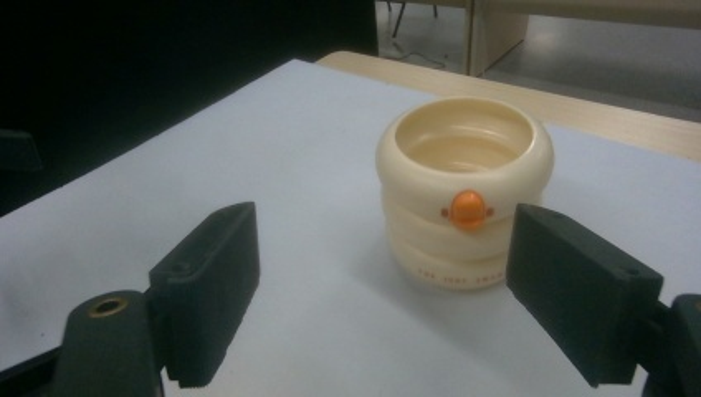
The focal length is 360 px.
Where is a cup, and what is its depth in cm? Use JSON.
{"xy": [462, 199], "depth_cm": 18.3}
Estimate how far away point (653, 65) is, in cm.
164.3
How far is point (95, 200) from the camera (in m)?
0.39
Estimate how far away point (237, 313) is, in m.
0.08
